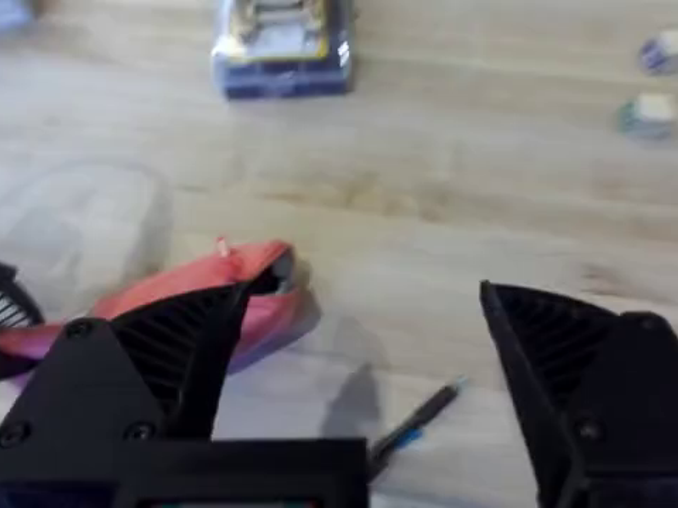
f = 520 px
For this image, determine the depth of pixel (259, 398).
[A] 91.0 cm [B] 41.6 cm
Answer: B
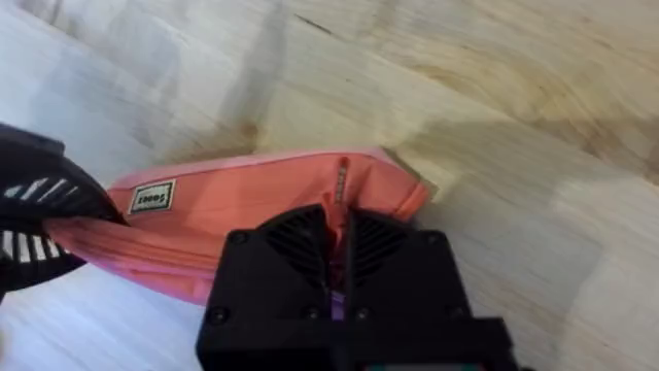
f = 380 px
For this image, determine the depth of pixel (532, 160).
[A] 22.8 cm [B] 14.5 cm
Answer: A
